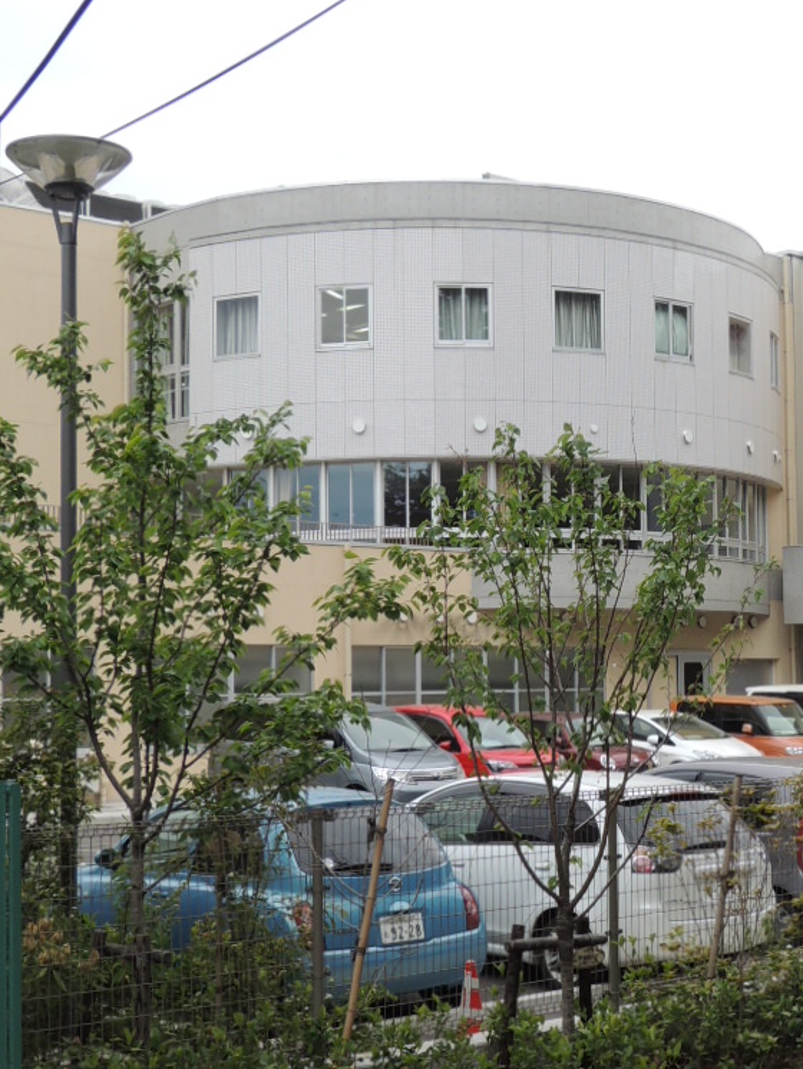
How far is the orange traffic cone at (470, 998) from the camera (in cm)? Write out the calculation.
Edges: (469, 960), (473, 1037)
Physical size ~ 40.7 cm
Size in the image = sqrt((473 - 469)**2 + (1037 - 960)**2) = 77 px
Focal length ~ 1760 px
Distance = focal length * physical size / size in the image = 1760 * 40.7 / 77 = 930.3 cm
